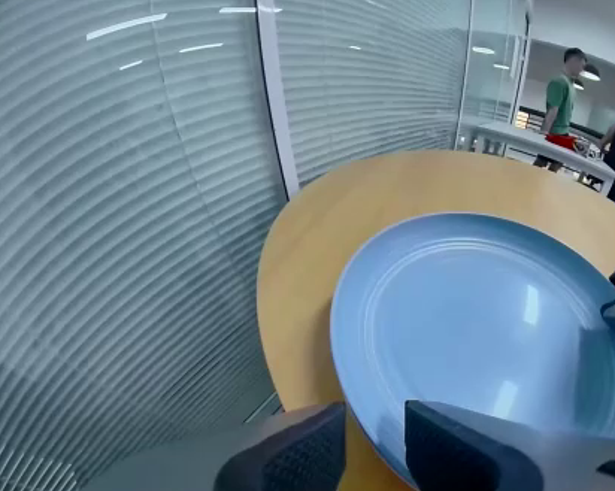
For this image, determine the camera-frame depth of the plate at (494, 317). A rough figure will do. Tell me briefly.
About 12 centimeters.
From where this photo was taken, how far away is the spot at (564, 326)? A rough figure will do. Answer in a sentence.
The spot at (564, 326) sits about 9 centimeters away.
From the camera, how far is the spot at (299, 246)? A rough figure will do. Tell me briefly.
Approximately 32 centimeters.
